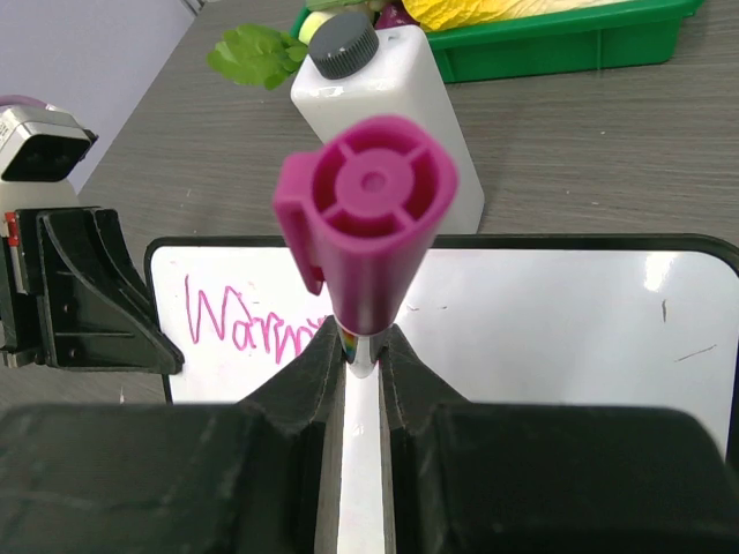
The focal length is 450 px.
What's the camera depth reading for point (443,172)? A rough figure will do.
=> About 50mm.
What's the camera depth reading for point (696,196)? A rough figure will do.
=> About 293mm.
What's the camera depth reading for point (657,127)? A rough figure will do.
=> About 324mm.
What's the camera depth reading for point (240,332)? A rough figure will do.
=> About 251mm.
What's the camera depth reading for point (558,255)? A rough figure will do.
=> About 167mm.
What's the camera depth reading for point (245,379)? A rough figure will do.
=> About 255mm.
Are the camera and point (213,418) less than 20mm apart? Answer yes or no.
=> No
If you measured straight from point (213,418) to point (443,172) with a ruler, what would you get? A rough figure will do.
=> Around 34mm.
